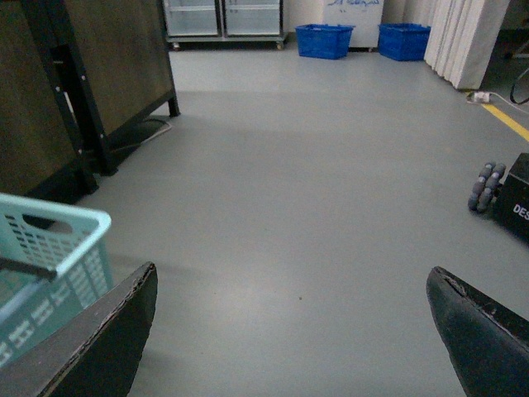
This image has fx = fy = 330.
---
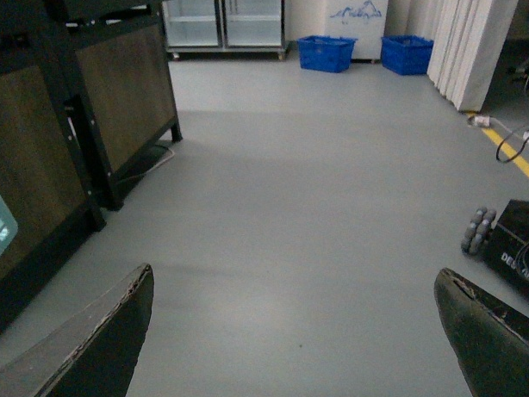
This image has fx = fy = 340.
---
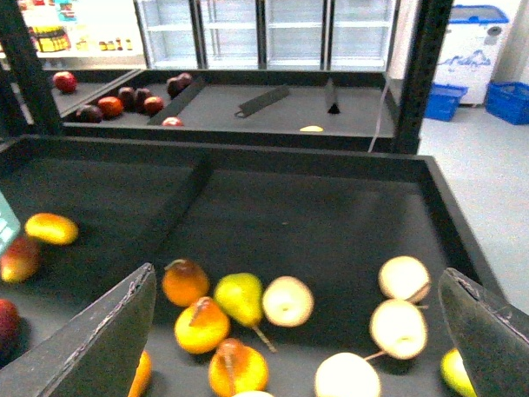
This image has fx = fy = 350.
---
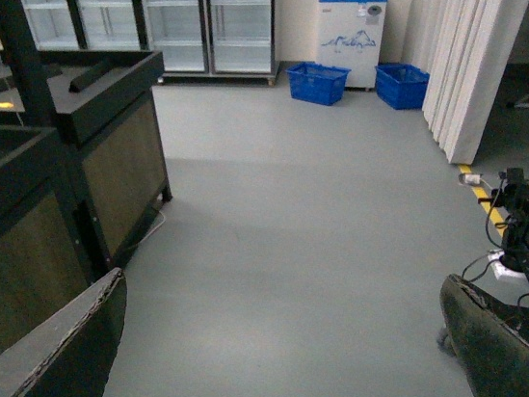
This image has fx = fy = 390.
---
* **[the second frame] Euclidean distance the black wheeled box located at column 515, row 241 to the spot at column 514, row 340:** 0.93 m.
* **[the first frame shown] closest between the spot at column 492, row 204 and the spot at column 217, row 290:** The spot at column 217, row 290.
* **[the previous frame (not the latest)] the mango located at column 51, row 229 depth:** 0.72 m.
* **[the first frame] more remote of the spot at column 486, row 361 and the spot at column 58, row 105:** The spot at column 58, row 105.
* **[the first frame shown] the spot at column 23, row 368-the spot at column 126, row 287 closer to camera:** The spot at column 23, row 368.
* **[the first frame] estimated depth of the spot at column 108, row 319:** 0.07 m.
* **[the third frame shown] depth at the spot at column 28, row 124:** 1.08 m.
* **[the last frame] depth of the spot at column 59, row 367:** 0.07 m.
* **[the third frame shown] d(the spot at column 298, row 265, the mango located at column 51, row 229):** 0.52 m.
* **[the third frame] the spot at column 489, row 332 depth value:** 0.08 m.
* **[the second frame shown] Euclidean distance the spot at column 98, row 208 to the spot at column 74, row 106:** 0.32 m.
